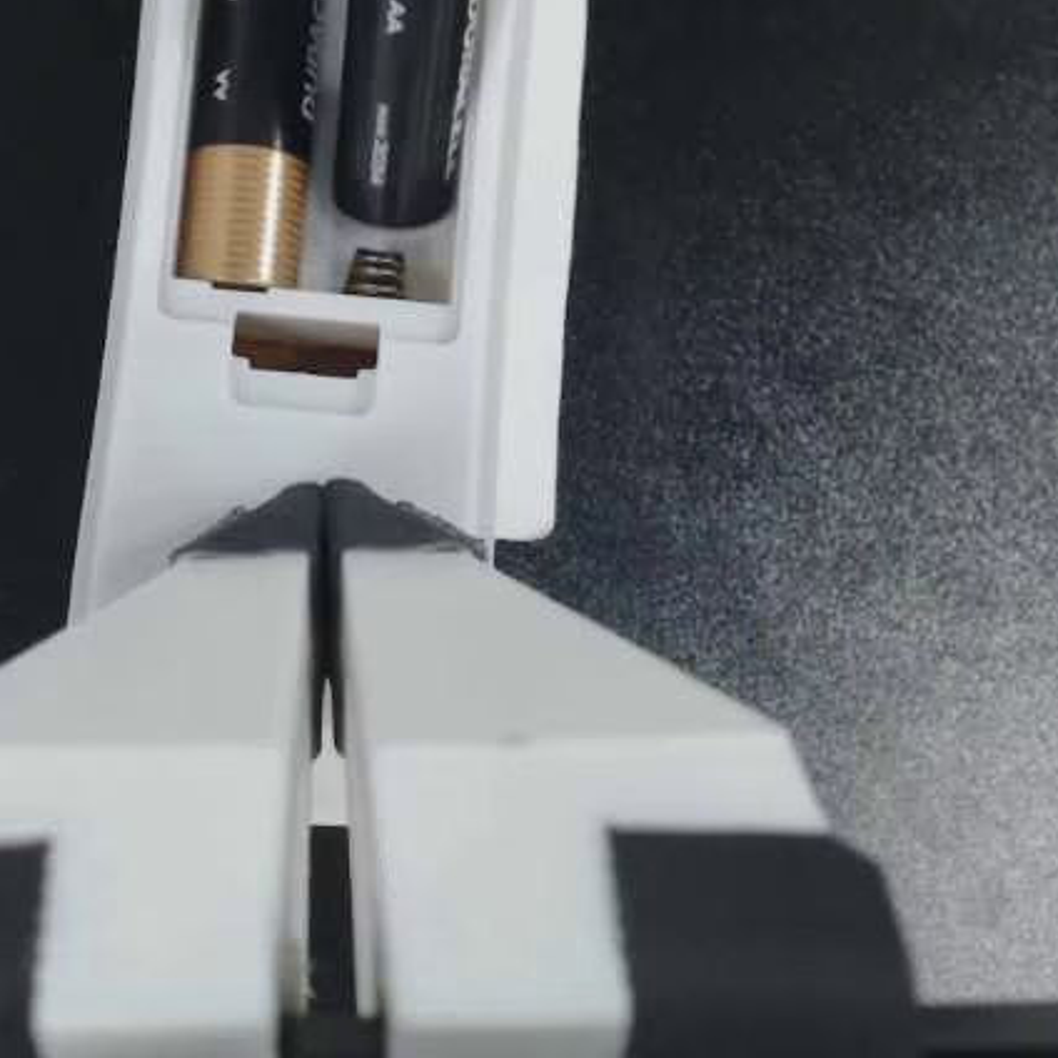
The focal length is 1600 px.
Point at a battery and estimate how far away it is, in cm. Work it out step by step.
Location: (255, 91)
Edge pixels: (197, 69), (317, 80)
Apparent size = sqrt((317 - 197)^2 + (80 - 69)^2) = 121 px
Physical size ≈ 1.3 cm
Distance = focal length * physical size / apparent size = 1600 * 1.3 / 121 = 17.2 cm
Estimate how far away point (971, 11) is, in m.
0.194
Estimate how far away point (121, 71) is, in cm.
19.1
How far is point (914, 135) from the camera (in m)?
0.193
